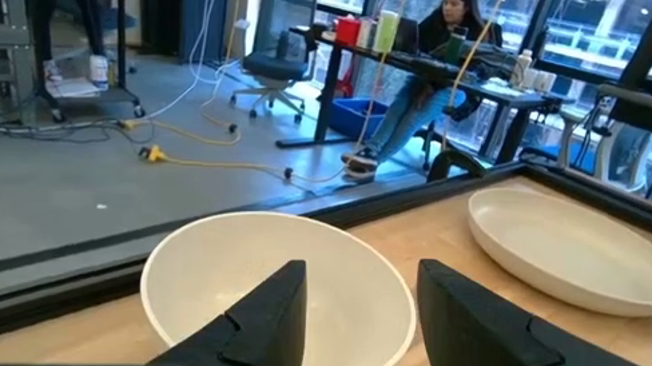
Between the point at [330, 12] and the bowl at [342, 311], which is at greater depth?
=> The point at [330, 12].
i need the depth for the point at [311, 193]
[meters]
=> ~2.481m.
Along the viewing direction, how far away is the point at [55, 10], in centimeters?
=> ~258.9cm.
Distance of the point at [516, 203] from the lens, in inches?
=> ~23.7in.
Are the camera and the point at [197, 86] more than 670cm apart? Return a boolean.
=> False
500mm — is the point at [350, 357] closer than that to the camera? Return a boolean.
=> True
